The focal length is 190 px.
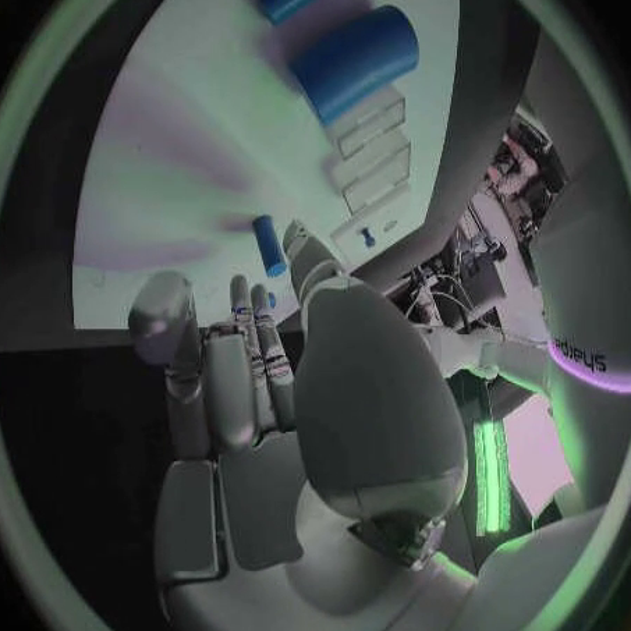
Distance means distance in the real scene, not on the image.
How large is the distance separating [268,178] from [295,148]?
2.7 centimetres

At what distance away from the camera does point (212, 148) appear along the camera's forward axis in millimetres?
84

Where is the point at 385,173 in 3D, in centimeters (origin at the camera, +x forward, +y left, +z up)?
(13.8, -6.0, 9.8)

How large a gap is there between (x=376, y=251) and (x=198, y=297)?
0.976 ft

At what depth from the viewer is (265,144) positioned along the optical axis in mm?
98

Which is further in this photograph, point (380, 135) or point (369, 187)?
point (369, 187)

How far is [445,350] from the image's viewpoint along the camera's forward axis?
1.210 ft

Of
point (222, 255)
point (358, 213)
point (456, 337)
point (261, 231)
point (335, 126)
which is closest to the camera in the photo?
point (335, 126)

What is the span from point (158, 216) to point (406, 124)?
20.2 cm

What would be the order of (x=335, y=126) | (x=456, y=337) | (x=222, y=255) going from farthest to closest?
(x=456, y=337)
(x=222, y=255)
(x=335, y=126)

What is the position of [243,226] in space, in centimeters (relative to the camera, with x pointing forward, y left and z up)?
(14.9, 6.3, 6.2)

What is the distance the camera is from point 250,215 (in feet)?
0.468

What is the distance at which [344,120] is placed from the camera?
10.0cm

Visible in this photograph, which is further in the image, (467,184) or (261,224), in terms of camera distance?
(467,184)

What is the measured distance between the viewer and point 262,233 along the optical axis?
132 mm

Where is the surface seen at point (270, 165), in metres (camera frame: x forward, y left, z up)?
(0.113, 0.031, 0.085)

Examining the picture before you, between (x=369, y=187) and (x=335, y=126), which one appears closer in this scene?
(x=335, y=126)

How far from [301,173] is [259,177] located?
0.108ft

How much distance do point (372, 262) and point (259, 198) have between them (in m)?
0.298

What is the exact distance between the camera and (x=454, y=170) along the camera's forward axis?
0.199 metres

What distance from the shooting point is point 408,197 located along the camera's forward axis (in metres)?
0.215

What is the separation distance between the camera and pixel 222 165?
0.096 m

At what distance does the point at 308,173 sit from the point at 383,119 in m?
0.066
